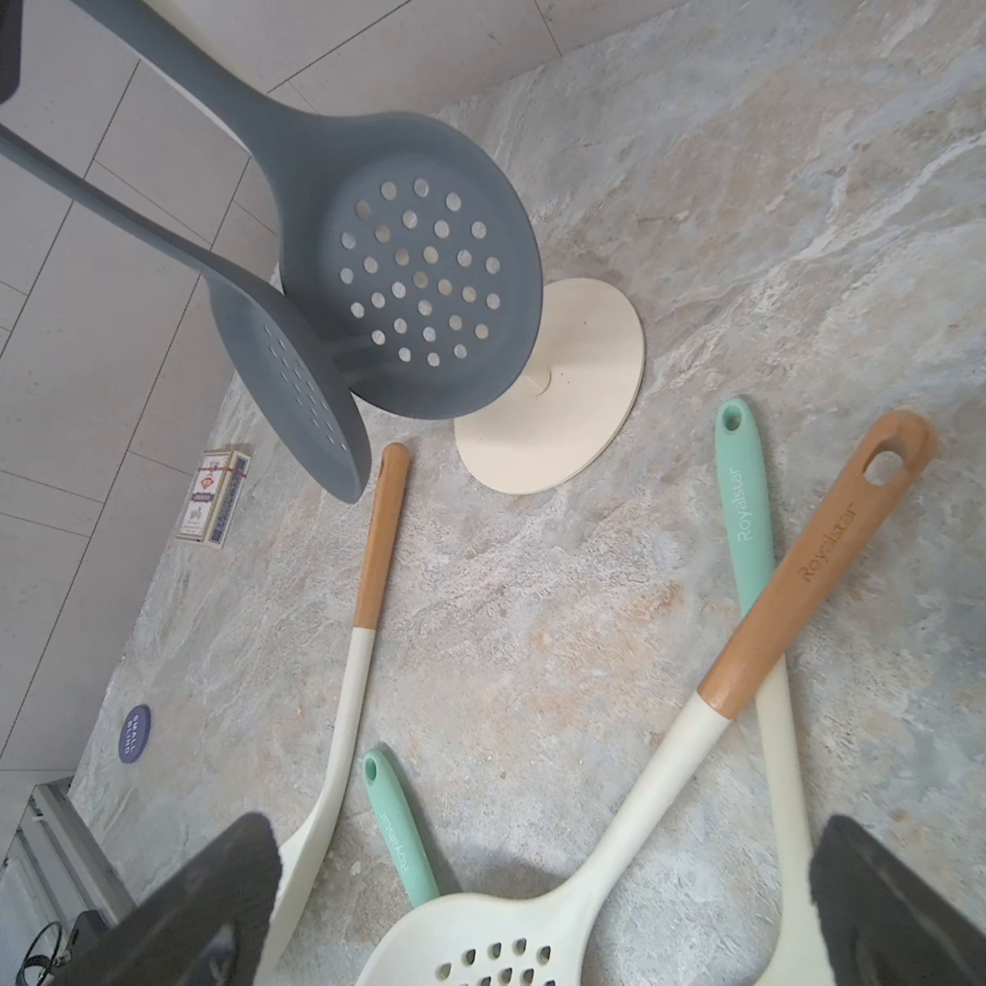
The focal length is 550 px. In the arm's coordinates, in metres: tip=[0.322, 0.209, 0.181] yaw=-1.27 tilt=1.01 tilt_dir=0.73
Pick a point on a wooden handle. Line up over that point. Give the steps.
Wooden handle: at (853, 511)
Spot straight below the gripper: (766, 811)
Offset right in the image ≈ 0.053 m
Offset up in the image ≈ 0.096 m
Image right, in the arm's axes = (cos(yaw), sin(yaw)) = (cos(-1.27), sin(-1.27)) = (0.296, -0.955)
Image up, in the arm's axes = (-sin(yaw), cos(yaw)) = (0.955, 0.296)
Move = offset right * image right + offset up * image up = 0.053 * (0.296, -0.955) + 0.096 * (0.955, 0.296) = (0.107, -0.022) m
Goal = tip + move = (0.322, 0.209) + (0.107, -0.022) = (0.429, 0.187) m
Length of the move = sqrt(0.107^2 + (-0.022)^2) = 0.109 m
Lined up to begin with (within 0.02 m)? 0.109 >= 0.02, so no
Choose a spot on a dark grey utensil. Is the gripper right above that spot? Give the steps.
Dark grey utensil: at (409, 248)
Spot straight below the gripper: (766, 811)
Offset right in the image ≈ -0.079 m
Offset up in the image ≈ 0.194 m
Image right, in the arm's axes = (cos(yaw), sin(yaw)) = (cos(-1.27), sin(-1.27)) = (0.296, -0.955)
Image up, in the arm's axes = (-sin(yaw), cos(yaw)) = (0.955, 0.296)
Move = offset right * image right + offset up * image up = -0.079 * (0.296, -0.955) + 0.194 * (0.955, 0.296) = (0.162, 0.133) m
Goal = tip + move = (0.322, 0.209) + (0.162, 0.133) = (0.484, 0.342) m
Length of the move = sqrt(0.162^2 + 0.133^2) = 0.210 m
Lined up (within 0.02 m)? 0.210 >= 0.02, so no
